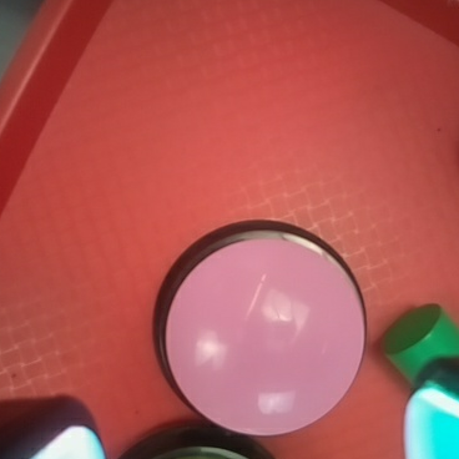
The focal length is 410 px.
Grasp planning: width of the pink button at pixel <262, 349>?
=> Somewhere near 7.0 centimeters.
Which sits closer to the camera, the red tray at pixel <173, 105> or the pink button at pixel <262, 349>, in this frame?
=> The pink button is closer.
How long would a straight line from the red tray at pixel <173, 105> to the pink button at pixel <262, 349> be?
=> Looks like 10.7 centimeters.
